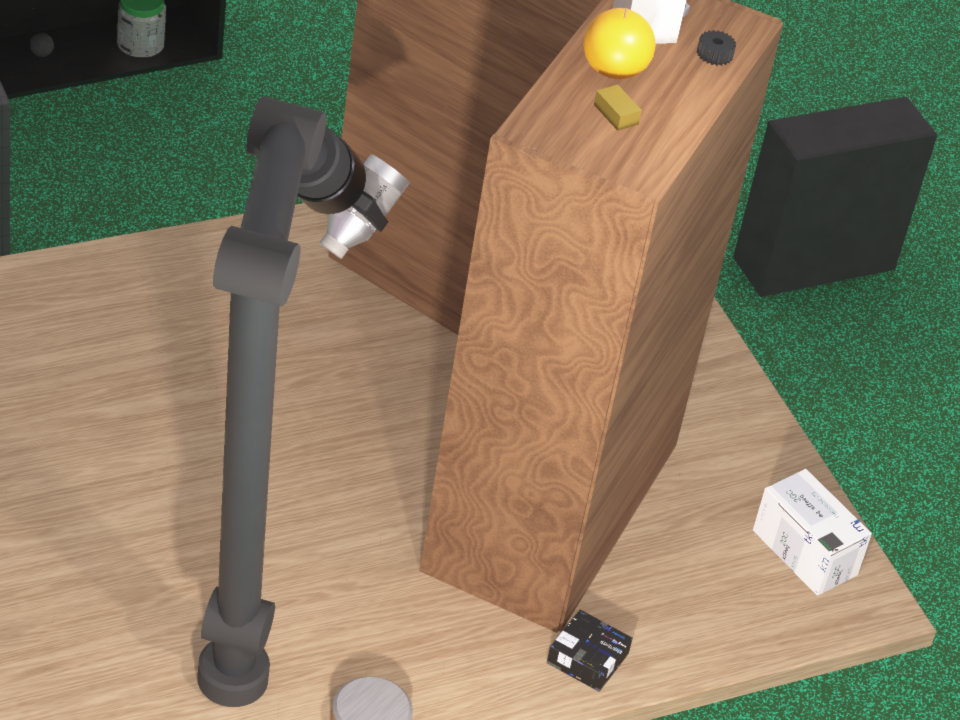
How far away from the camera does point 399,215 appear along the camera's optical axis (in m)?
3.196

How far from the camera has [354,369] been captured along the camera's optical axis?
3.185m

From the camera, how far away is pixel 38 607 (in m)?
2.860

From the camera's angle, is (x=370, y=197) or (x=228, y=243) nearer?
(x=228, y=243)

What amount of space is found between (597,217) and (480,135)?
53.3 centimetres

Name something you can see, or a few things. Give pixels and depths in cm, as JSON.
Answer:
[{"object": "gear", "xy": [716, 47], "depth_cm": 265.1}, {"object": "block", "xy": [617, 107], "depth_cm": 255.9}]

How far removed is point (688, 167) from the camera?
8.391 ft

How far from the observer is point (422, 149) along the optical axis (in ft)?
10.200

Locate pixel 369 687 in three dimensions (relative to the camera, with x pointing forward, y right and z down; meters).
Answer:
(2.793, -0.117, 0.348)

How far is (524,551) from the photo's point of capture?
2867 mm

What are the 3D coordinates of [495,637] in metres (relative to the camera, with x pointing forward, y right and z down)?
(2.910, 0.017, 0.307)

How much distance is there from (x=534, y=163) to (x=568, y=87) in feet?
0.385

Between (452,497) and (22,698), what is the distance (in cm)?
50.6

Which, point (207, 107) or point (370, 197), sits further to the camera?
point (207, 107)

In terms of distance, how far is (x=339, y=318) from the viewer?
3246 millimetres

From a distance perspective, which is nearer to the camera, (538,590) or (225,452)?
(225,452)

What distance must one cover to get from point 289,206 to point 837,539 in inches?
34.85

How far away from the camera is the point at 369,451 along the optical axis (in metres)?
3.089
